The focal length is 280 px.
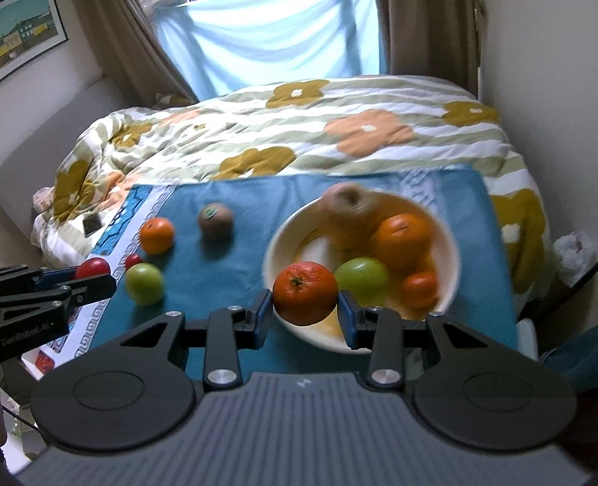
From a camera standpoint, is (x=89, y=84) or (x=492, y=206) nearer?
(x=492, y=206)

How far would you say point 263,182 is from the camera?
1.472 ft

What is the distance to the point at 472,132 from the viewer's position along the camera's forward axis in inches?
28.21

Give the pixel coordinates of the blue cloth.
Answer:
[239,284]

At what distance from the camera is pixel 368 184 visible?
0.401 metres

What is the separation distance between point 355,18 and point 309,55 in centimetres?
35.1

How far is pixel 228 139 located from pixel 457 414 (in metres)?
1.090

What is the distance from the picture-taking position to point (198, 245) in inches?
15.05

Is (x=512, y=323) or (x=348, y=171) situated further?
(x=348, y=171)

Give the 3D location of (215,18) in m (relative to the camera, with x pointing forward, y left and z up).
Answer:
(1.230, 0.512, 1.240)

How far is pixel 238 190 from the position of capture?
448mm

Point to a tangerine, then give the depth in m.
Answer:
(305, 292), 0.130 m

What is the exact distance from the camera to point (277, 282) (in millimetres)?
139

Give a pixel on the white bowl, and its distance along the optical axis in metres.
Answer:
(454,262), 0.247 metres

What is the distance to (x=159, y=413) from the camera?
4.0 centimetres

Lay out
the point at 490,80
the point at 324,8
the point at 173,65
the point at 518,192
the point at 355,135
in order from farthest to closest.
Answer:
the point at 173,65
the point at 324,8
the point at 490,80
the point at 355,135
the point at 518,192

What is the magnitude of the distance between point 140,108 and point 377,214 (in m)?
1.724

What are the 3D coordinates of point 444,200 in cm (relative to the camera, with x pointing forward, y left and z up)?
(34.3, -19.3, 3.9)

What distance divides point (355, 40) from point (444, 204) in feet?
4.563

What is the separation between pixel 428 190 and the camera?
1.192 ft
